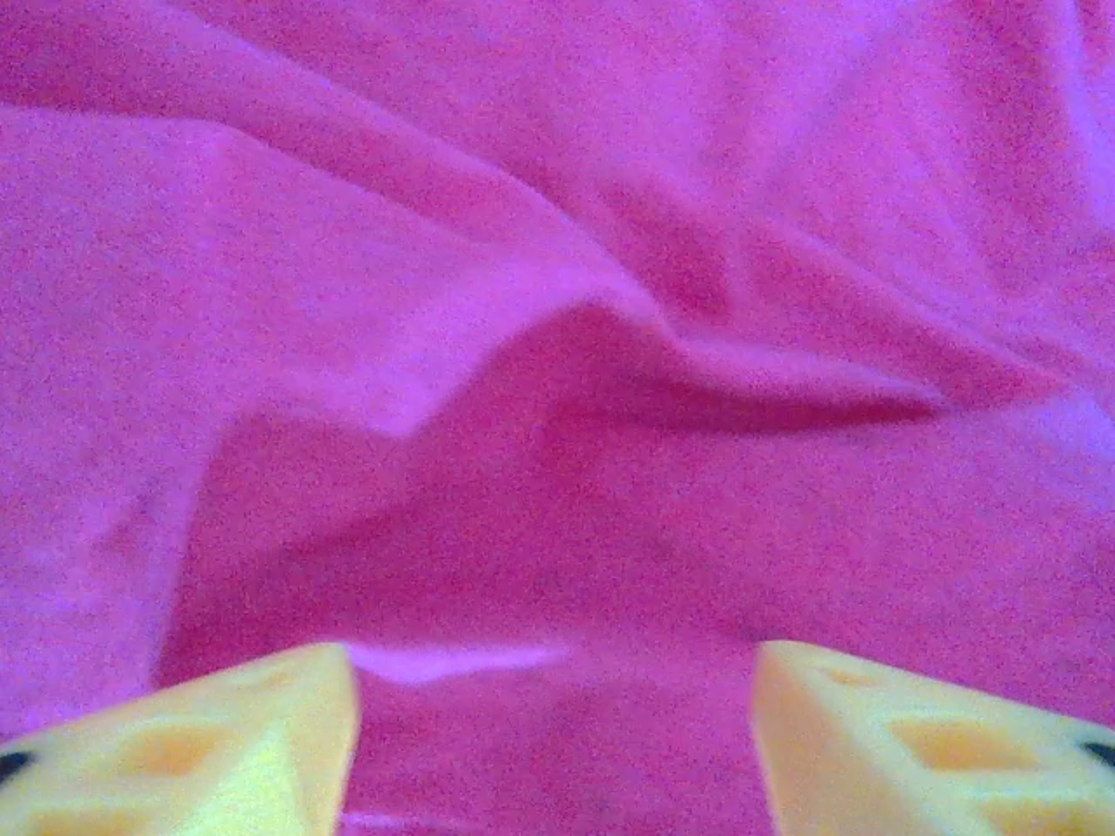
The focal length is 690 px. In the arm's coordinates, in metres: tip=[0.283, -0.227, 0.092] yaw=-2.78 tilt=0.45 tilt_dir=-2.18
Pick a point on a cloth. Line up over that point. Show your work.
Cloth: at (560, 352)
Spot straight below the gripper: (433, 511)
Gap right in the picture: about 0.030 m
Gap up in the picture: about 0.036 m
Picture right, in the arm's axes = (cos(yaw), sin(yaw)) = (cos(-2.78), sin(-2.78)) = (-0.935, -0.354)
Picture up, in the arm's axes = (-sin(yaw), cos(yaw)) = (0.354, -0.935)
Move = gap right * picture right + gap up * picture up = 0.030 * (-0.935, -0.354) + 0.036 * (0.354, -0.935) = (-0.015, -0.044) m
Target = tip + move = (0.283, -0.227) + (-0.015, -0.044) = (0.268, -0.271) m
Distance to move = sqrt((-0.015)^2 + (-0.044)^2) = 0.046 m
Lined up before the move (within 0.02 m)? 0.046 >= 0.02, so no
